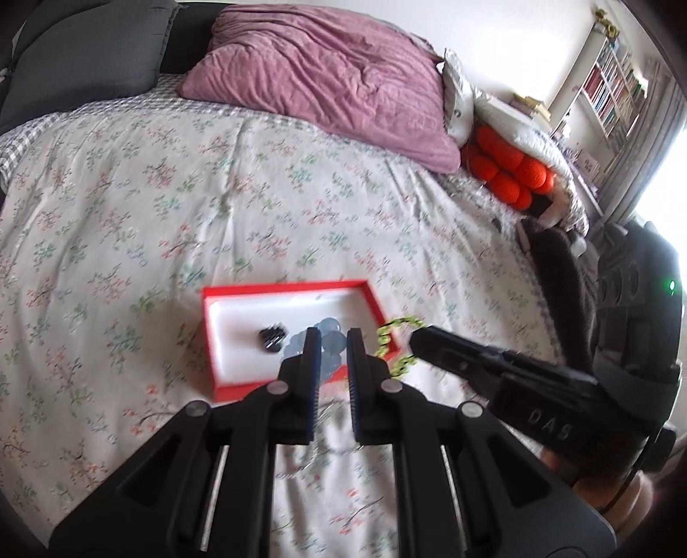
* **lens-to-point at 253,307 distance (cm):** 24.1
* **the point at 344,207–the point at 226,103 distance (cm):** 40.0
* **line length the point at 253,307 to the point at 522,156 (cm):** 93.1
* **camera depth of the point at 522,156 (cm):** 65.9
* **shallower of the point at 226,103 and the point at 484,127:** point at 226,103
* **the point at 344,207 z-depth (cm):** 43.1
